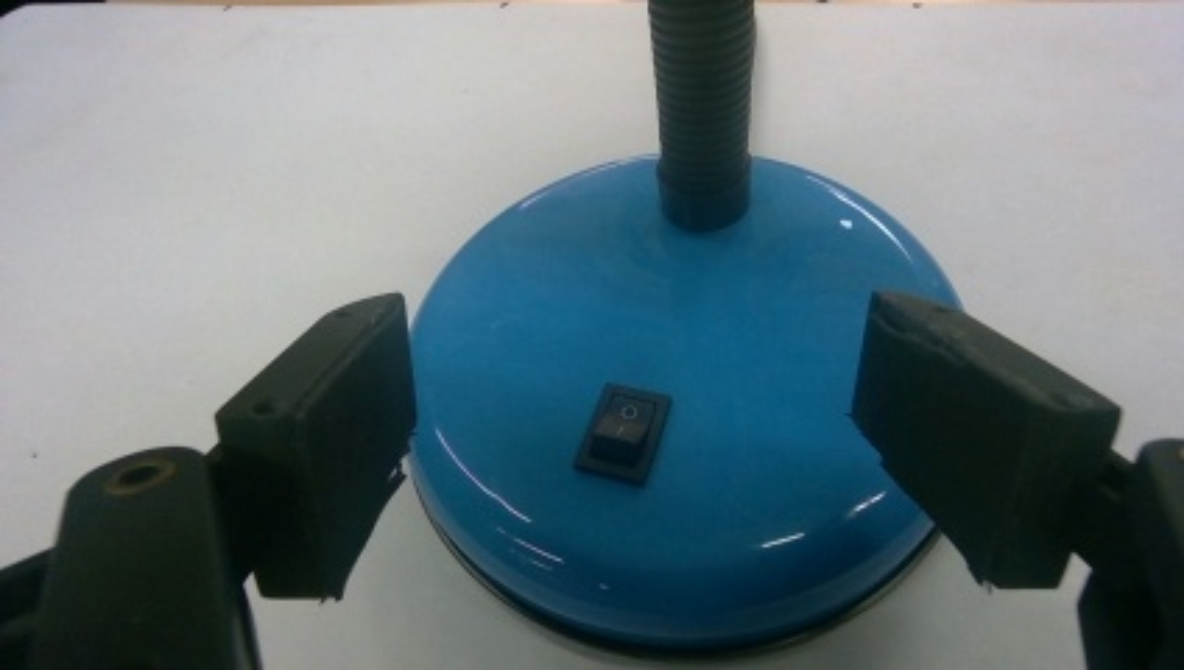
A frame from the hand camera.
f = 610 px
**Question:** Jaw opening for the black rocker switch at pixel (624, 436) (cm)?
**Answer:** That'd be about 1.4 cm.

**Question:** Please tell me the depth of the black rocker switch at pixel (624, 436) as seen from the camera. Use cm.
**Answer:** Estimated at 12.3 cm.

